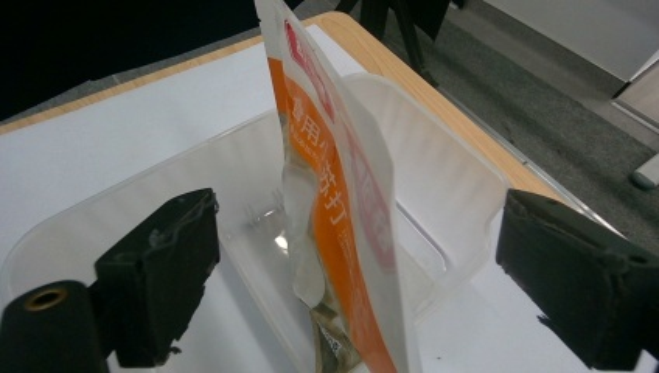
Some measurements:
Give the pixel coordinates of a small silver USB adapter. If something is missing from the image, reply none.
none

please estimate depth for the orange-and-white pouch at x=334, y=193
In cm, please. If something is missing from the image, reply none.
14.0 centimetres

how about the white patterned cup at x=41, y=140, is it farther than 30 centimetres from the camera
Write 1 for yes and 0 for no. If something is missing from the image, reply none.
none

